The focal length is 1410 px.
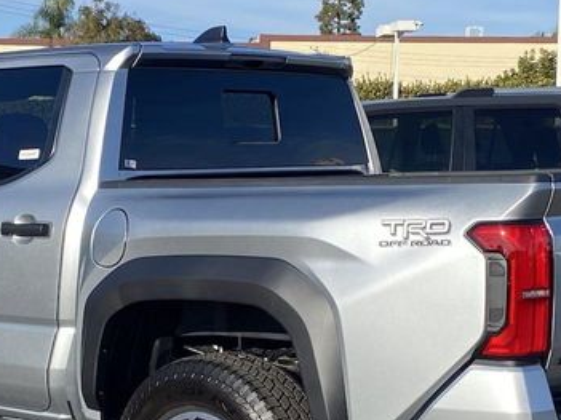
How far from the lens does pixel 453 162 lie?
1063 centimetres

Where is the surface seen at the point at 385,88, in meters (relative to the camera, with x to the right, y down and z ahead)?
(3.38, -3.90, 46.10)

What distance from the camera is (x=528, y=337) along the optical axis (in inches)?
166

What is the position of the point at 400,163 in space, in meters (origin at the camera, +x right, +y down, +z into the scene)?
(0.92, -0.35, 11.00)

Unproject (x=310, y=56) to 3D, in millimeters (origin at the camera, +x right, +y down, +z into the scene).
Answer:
(135, -691, 6453)

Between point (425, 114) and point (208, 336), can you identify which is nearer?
point (208, 336)

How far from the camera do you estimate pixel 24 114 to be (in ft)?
18.6

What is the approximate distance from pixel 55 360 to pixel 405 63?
49898mm

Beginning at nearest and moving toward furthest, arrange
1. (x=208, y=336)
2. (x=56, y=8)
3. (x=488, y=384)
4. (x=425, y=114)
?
1. (x=488, y=384)
2. (x=208, y=336)
3. (x=425, y=114)
4. (x=56, y=8)

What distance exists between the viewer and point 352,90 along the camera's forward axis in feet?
21.4

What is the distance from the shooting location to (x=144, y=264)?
4.96 m

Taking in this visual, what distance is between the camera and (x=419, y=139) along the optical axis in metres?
10.9

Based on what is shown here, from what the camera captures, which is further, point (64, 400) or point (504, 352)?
point (64, 400)

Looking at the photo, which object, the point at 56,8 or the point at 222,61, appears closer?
the point at 222,61

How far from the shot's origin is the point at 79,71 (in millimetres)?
5559

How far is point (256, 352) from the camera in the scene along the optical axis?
5.16 metres

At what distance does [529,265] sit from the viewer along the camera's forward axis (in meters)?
4.20

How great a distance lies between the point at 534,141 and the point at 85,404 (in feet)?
20.1

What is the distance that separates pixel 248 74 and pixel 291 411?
6.33ft

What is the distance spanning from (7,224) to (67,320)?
1.55 ft

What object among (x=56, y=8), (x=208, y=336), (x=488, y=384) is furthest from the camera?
(x=56, y=8)

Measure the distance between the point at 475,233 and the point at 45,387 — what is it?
75.8 inches

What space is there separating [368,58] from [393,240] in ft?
164
